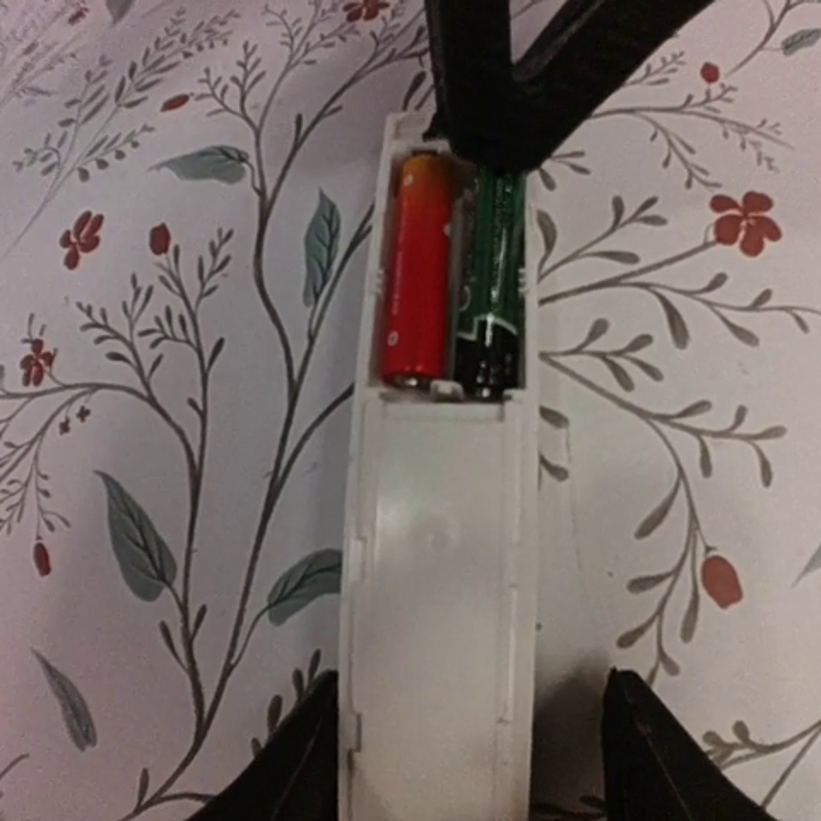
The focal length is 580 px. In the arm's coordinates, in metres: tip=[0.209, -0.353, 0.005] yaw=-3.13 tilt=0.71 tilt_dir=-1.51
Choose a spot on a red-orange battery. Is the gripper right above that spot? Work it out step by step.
Red-orange battery: at (414, 312)
Going straight down, the gripper lands at: (482, 697)
Error right in the picture ≈ -0.010 m
Error up in the picture ≈ 0.063 m
Picture right, in the arm's axes = (cos(yaw), sin(yaw)) = (cos(-3.13), sin(-3.13)) = (-1.000, -0.012)
Picture up, in the arm's axes = (-sin(yaw), cos(yaw)) = (0.012, -1.000)
Move = error right × picture right + error up × picture up = -0.010 × (-1.000, -0.012) + 0.063 × (0.012, -1.000) = (0.011, -0.063) m
Goal = tip + move = (0.209, -0.353) + (0.011, -0.063) = (0.220, -0.416) m
Distance to move = √(0.011² + (-0.063)²) = 0.064 m
Lined up (within 0.02 m)? 0.064 ≥ 0.02, so no
